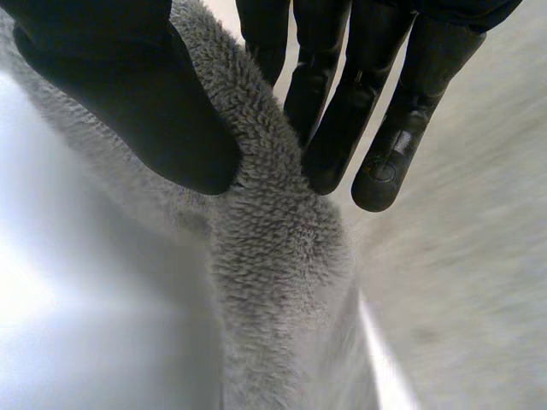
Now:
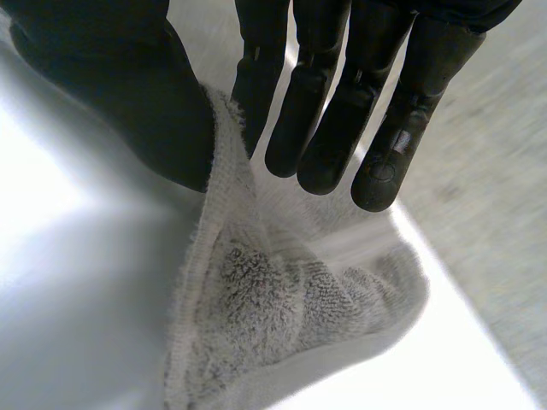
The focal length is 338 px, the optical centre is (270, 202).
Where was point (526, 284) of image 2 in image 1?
out of view
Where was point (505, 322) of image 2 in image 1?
out of view
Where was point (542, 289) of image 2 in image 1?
out of view
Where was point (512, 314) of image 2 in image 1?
out of view
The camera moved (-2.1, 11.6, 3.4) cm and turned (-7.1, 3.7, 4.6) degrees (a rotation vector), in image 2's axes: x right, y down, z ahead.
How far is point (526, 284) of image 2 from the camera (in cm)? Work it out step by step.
In image 1: out of view, so can't triangulate
Depth by eye ≈ 44.7 cm
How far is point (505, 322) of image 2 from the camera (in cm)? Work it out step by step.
In image 1: out of view, so can't triangulate
Depth by eye ≈ 45.9 cm
